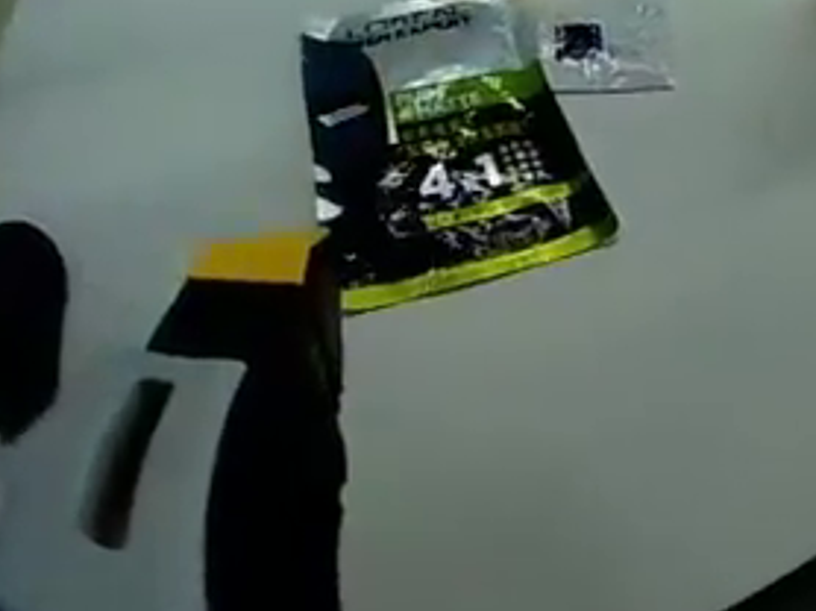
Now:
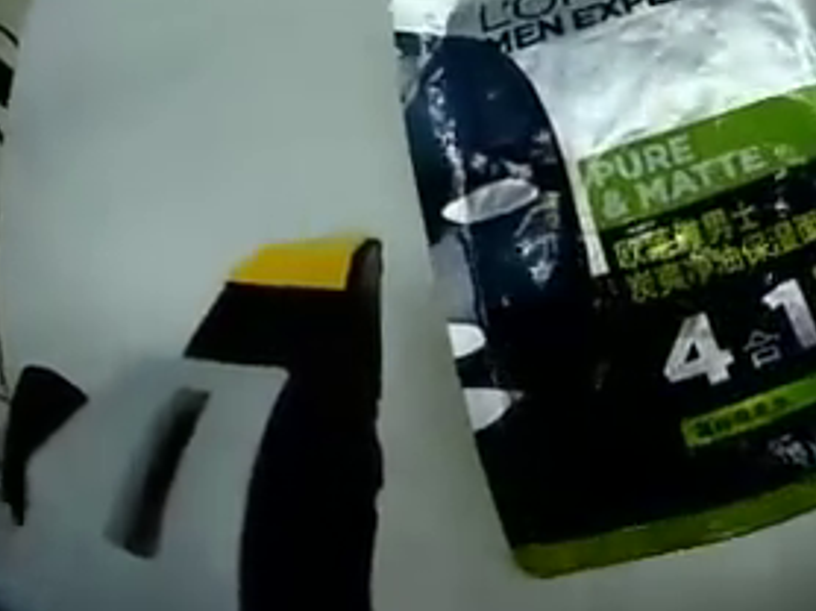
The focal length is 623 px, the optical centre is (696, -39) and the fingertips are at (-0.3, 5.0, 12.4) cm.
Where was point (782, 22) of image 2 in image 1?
[502, 41]
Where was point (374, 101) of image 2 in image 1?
[281, 67]
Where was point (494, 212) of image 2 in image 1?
[344, 118]
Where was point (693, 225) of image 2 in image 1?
[442, 125]
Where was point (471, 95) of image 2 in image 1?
[339, 67]
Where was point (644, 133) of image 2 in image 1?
[425, 84]
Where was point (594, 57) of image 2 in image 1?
[404, 51]
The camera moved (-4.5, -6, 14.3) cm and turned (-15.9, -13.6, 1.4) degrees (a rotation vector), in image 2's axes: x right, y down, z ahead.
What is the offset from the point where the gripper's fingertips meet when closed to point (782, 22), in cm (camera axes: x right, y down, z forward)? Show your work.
Match in image 1: (502, 41)
Lens distortion: small
Without the rotation = (502, 41) rotated by (15.9, 13.6, -1.4) degrees = (656, -131)
Disparity in y = -131 - 22 = -153 px
Pixels from centre = -131 - (-39) = -92 px
Depth = (focal length * move down - pixels from centre * move ahead) / disparity = (623 * (-6) - (-92) * 14.3) / (-153) = (-3738 - (-1315.6)) / (-153) = -2422.4 / (-153) = 15.8 cm
Right of the camera = (x - centre x) * depth / focal length = (782 - 696) * 15.8 / 623 = 2.2 cm
Down from the camera = (y - centre y) * depth / focal length = (22 - (-39)) * 15.8 / 623 = 1.5 cm
Offset = (right, down, depth) - fingertips = (2.2, 1.5, 15.8) - (-0.3, 5.0, 12.4) = (2.5, -3.5, 3.4) cm
Between the fingers? no
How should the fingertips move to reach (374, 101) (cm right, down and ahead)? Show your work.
Match in image 1: (281, 67)
Lens distortion: too large to triangulate
Depth: about 15.6 cm
Right of the camera: about -9.1 cm
Down from the camera: about 4.0 cm
Offset = (right, down, depth) - fingertips = (-9.1, 4.0, 15.6) - (-0.3, 5.0, 12.4) = (-8.8, -1.0, 3.2) cm
Between the fingers? no
